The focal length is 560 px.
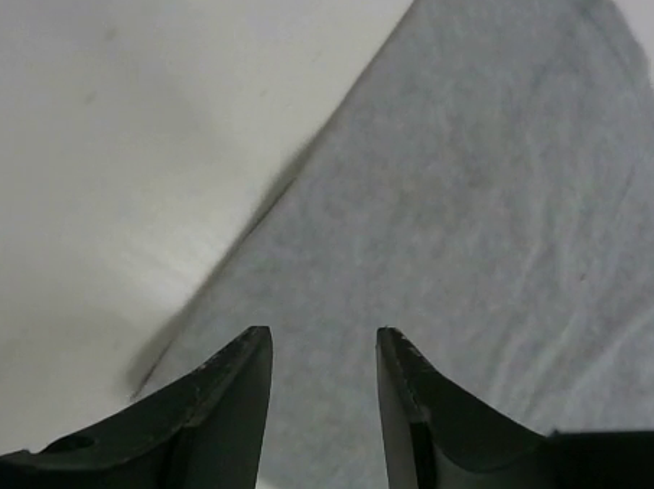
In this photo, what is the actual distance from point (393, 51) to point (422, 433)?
0.223 m

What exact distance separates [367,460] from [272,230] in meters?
0.114

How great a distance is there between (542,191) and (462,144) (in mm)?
63

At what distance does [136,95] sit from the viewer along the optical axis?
0.679ft

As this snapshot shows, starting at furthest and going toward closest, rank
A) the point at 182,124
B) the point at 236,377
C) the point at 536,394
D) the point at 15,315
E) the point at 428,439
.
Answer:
the point at 536,394
the point at 182,124
the point at 15,315
the point at 236,377
the point at 428,439

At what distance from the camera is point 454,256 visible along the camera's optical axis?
281 millimetres

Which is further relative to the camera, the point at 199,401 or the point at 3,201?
the point at 3,201

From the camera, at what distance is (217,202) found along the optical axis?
0.221 metres

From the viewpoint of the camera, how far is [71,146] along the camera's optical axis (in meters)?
0.196

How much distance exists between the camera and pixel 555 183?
1.057 ft

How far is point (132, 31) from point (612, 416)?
0.340 meters

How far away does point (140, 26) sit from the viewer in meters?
0.209

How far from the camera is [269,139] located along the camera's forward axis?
0.765 ft

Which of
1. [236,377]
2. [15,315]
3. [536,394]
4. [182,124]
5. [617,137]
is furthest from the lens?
[617,137]

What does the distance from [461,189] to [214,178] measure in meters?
0.128

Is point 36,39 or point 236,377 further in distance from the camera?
point 36,39

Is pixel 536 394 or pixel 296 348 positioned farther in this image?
pixel 536 394

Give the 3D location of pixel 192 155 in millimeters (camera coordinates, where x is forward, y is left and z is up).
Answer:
(217, 51, 34)

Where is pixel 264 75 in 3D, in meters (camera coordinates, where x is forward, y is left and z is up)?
(0.233, 0.025, 0.068)

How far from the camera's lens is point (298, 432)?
0.767ft

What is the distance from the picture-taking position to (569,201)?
1.076ft

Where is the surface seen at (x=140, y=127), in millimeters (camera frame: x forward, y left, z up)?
(207, 67, 42)

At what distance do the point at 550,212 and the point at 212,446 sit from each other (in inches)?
10.90
